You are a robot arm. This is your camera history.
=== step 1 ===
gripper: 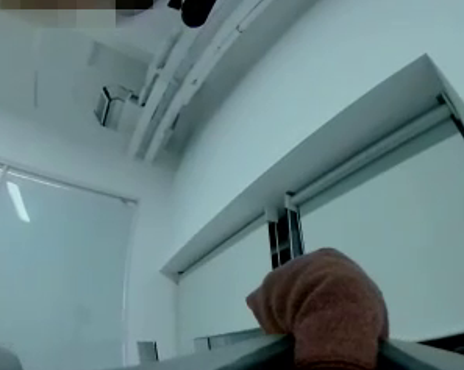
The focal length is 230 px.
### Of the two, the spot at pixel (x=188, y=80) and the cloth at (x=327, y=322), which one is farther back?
The more distant is the spot at pixel (x=188, y=80).

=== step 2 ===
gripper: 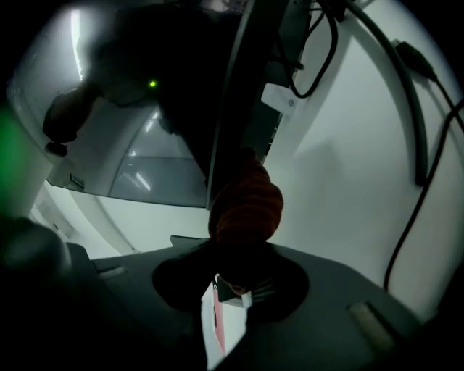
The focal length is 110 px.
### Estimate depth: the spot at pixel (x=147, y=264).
It's about 4 cm away.

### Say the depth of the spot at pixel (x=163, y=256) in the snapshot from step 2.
Somewhere near 5 cm.

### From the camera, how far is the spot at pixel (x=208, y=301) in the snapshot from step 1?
139 cm from the camera.

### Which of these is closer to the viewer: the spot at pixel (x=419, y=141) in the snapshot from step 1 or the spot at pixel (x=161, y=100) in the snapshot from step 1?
The spot at pixel (x=419, y=141) in the snapshot from step 1 is closer.

